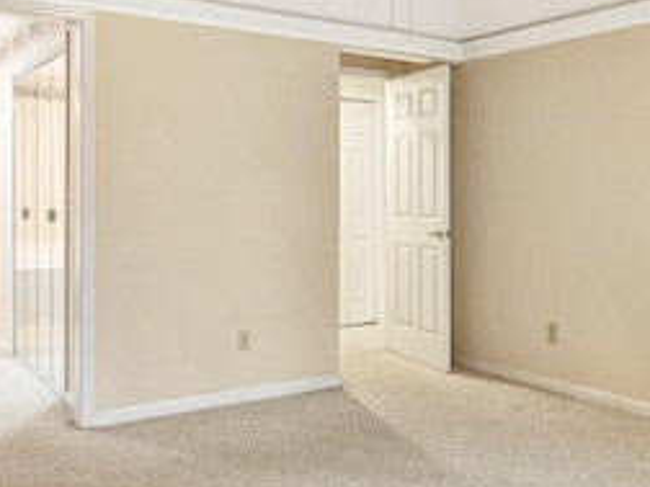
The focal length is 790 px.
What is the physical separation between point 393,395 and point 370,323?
8.18ft

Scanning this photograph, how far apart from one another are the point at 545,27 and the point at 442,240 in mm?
1552

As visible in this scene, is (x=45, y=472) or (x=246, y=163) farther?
(x=246, y=163)

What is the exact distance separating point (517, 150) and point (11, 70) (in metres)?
3.63

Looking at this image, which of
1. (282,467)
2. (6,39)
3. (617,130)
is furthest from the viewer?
(6,39)

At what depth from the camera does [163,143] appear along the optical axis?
14.0ft

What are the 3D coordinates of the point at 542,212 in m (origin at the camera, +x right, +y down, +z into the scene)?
(1.34, -0.19, 4.72)

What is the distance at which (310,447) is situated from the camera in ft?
12.4

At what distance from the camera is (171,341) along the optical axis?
4.38 m

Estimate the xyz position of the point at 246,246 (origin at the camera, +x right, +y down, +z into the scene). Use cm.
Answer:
(-43, 1, 456)

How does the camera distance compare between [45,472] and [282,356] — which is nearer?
[45,472]

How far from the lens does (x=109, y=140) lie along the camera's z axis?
4.13 metres

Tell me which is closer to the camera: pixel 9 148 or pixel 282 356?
pixel 282 356

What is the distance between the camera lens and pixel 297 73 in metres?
4.65

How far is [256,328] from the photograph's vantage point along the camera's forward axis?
182 inches

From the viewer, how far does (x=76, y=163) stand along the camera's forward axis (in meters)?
4.12

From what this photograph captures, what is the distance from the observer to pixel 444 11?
4.83m

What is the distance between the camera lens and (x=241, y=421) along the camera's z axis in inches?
166

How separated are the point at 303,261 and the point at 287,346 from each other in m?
0.50

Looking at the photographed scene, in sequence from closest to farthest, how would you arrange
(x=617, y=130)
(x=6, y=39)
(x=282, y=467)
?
1. (x=282, y=467)
2. (x=617, y=130)
3. (x=6, y=39)

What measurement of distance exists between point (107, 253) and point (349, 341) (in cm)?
270

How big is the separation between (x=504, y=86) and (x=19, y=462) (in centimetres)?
340

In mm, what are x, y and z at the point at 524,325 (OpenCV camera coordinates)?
(1268, 514, 4912)
